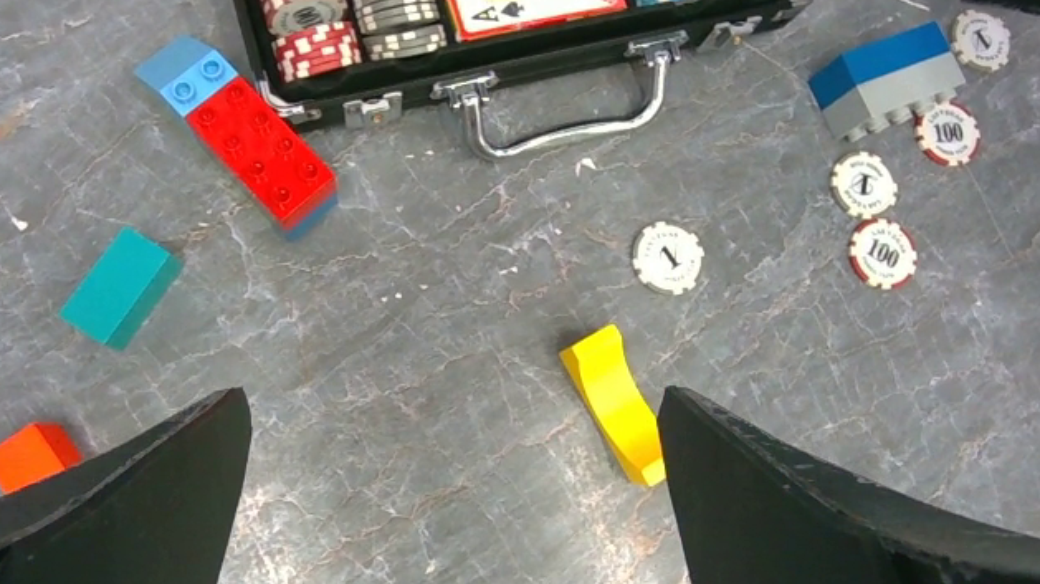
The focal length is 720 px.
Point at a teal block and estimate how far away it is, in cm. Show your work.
Pixel: (133, 275)
Edges: (88, 334), (156, 243)
Size in the image = sqrt((156 - 88)^2 + (334 - 243)^2) = 114 px
Real size: about 5.0 cm
Depth = focal length * real size / size in the image = 720 * 5.0 / 114 = 31.6 cm
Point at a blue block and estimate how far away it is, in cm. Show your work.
Pixel: (186, 71)
Edges: (159, 93), (213, 50)
Size in the image = sqrt((213 - 159)^2 + (93 - 50)^2) = 69 px
Real size: about 3.1 cm
Depth = focal length * real size / size in the image = 720 * 3.1 / 69 = 32.3 cm
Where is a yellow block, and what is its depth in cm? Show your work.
Pixel: (594, 358)
Edges: (586, 338), (658, 481)
Size in the image = sqrt((658 - 586)^2 + (481 - 338)^2) = 160 px
Real size: about 7.5 cm
Depth = focal length * real size / size in the image = 720 * 7.5 / 160 = 33.8 cm
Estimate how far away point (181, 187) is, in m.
0.356
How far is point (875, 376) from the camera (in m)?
0.386
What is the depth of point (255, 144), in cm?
31.5
